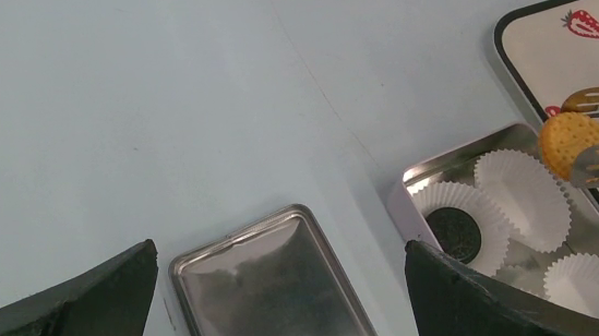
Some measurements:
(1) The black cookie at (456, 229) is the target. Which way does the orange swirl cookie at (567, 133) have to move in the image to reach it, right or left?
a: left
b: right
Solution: a: left
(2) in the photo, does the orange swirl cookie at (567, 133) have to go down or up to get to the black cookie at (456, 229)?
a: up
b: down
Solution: b: down
